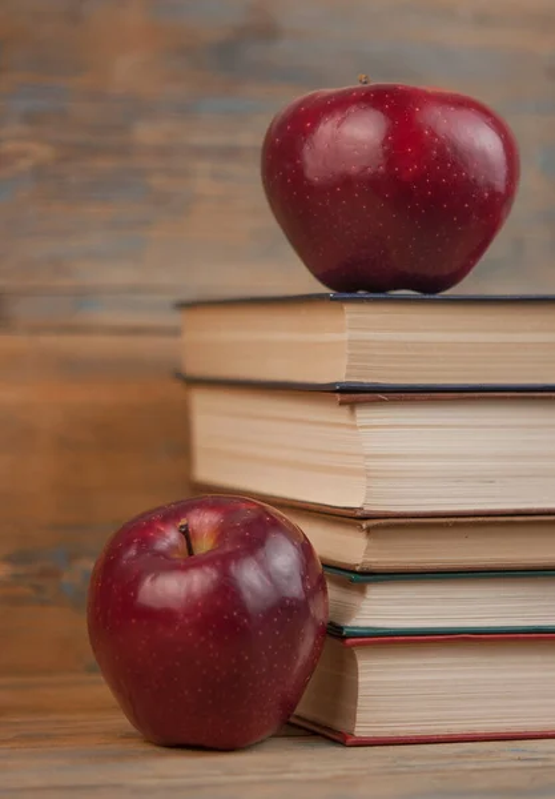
The depth at the red apple @ 389,185 is 66.3 cm.
A string stretched from the red apple @ 389,185 to the apple leaning against books @ 208,621 would measure 15.1 cm.
The camera sees the apple leaning against books @ 208,621 at a depth of 62.7 cm.
Pixel 216,264 has a depth from the camera of 78.1 cm.
